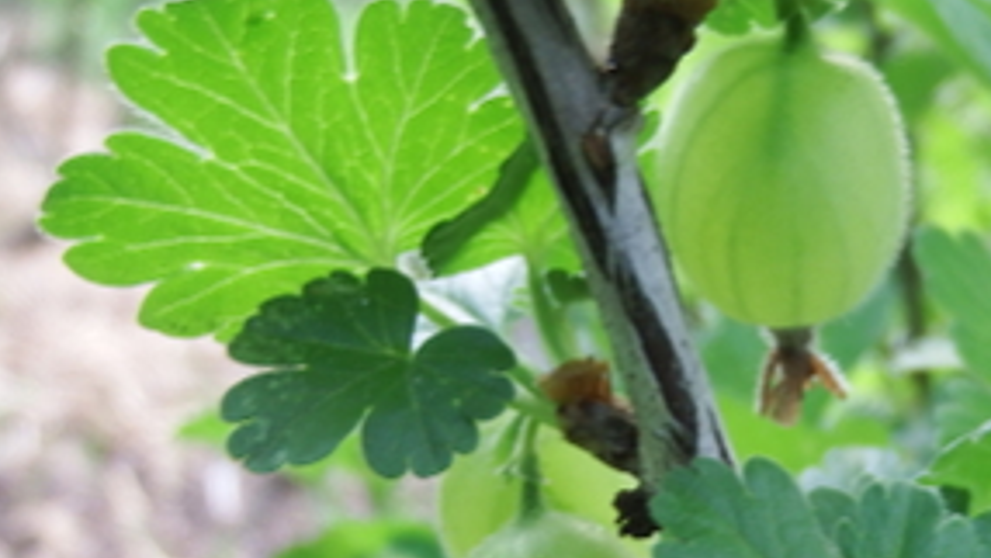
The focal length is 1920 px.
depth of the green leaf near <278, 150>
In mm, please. Estimated at 121 millimetres.
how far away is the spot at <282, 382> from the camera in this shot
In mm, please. About 117 millimetres.
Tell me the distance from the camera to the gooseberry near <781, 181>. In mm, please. Roughly 122 millimetres from the viewpoint.
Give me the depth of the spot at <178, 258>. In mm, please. Somewhere near 123 millimetres.
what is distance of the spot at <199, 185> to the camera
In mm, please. Depth: 120 millimetres.
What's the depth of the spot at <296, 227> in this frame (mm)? Its depth is about 124 millimetres.
